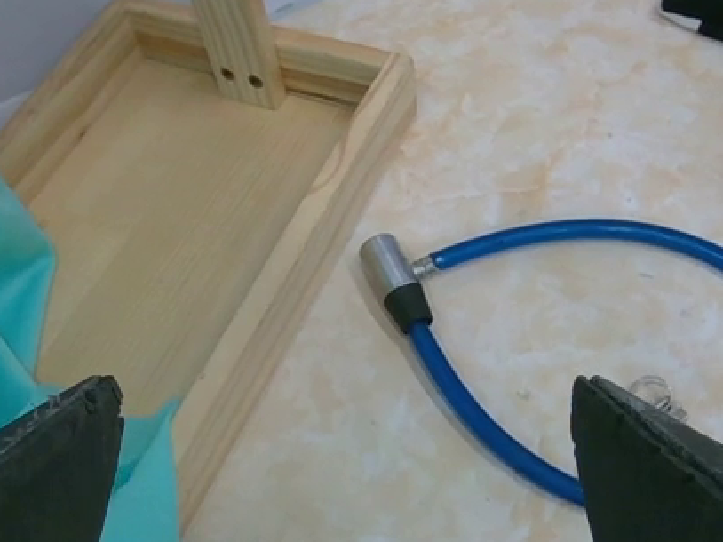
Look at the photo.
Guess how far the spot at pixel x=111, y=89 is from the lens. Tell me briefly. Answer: That's 57.1 cm.
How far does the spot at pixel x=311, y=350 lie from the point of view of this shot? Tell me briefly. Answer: It's roughly 44.5 cm from the lens.
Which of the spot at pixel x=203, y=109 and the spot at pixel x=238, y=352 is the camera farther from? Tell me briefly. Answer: The spot at pixel x=203, y=109 sits farther back.
